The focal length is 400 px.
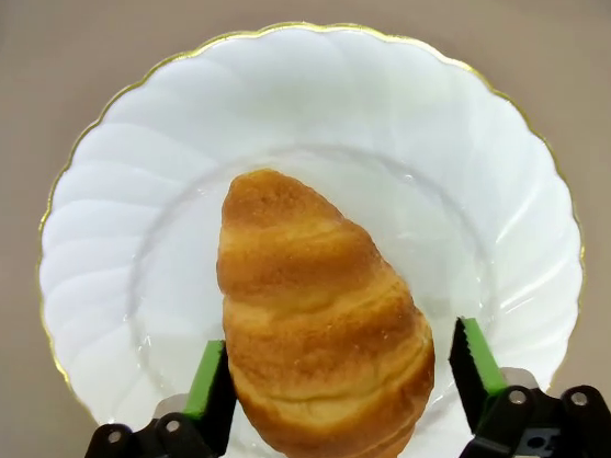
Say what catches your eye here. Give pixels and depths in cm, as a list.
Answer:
- white plate (485,181): 12.7 cm
- bread (320,334): 10.9 cm

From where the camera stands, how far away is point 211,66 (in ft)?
0.371

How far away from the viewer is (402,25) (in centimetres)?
12.2

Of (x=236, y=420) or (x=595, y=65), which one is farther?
(x=236, y=420)

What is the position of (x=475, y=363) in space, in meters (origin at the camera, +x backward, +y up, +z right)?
(-0.112, -0.042, 0.053)

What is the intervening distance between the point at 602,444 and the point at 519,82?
12.3 cm

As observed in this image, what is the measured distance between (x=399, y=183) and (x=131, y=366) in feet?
0.429

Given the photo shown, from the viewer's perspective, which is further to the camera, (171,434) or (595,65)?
(595,65)

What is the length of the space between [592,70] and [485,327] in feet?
0.383

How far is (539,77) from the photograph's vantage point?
0.413ft

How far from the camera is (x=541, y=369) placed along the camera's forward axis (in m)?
0.150

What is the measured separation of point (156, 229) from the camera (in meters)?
0.135

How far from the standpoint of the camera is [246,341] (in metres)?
0.114

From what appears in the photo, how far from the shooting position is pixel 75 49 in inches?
4.78

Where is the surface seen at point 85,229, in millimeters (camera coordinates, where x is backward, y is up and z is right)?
(-131, 0, -81)

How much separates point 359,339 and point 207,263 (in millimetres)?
62

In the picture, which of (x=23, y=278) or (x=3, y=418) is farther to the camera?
(x=3, y=418)

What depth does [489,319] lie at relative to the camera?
146 millimetres
